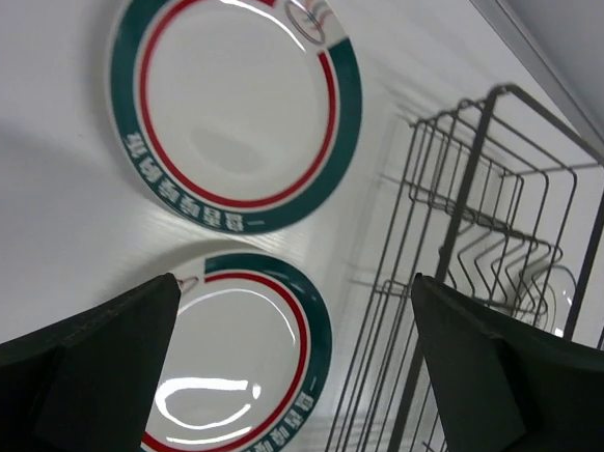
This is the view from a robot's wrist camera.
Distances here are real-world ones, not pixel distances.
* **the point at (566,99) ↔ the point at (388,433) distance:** 0.520 meters
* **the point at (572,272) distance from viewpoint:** 0.655 meters
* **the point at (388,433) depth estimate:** 0.460 meters
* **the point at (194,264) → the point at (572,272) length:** 0.637 meters
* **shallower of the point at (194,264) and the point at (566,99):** The point at (194,264)
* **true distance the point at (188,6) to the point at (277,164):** 0.126 meters
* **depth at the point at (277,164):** 0.331 meters
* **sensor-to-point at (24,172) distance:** 0.243 meters
